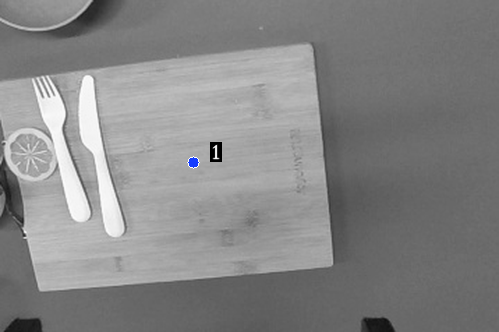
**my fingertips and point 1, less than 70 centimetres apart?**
yes

